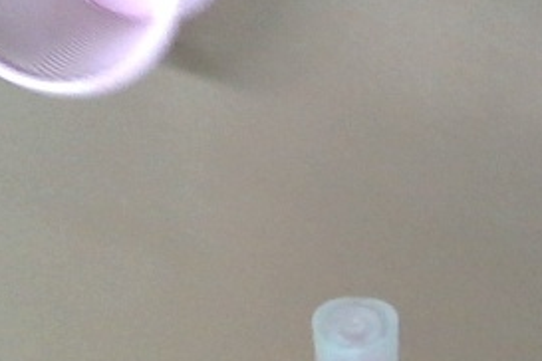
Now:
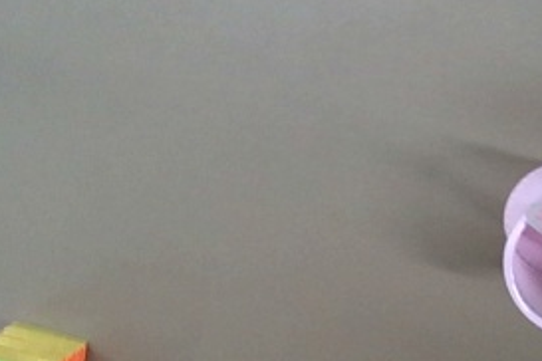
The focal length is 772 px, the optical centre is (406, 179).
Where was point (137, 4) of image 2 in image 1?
out of view
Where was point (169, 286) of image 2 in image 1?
out of view
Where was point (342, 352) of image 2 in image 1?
out of view
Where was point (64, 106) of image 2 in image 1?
out of view
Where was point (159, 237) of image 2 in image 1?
out of view
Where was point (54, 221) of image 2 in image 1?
out of view
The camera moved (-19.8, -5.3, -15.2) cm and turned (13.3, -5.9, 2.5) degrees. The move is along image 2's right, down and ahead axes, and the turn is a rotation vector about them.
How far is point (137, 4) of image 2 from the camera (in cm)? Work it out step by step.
Same point in image 1: out of view, so can't triangulate
Depth by eye ≈ 52.2 cm
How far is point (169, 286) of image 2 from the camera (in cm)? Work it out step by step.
Same point in image 1: out of view, so can't triangulate
Depth by eye ≈ 56.2 cm
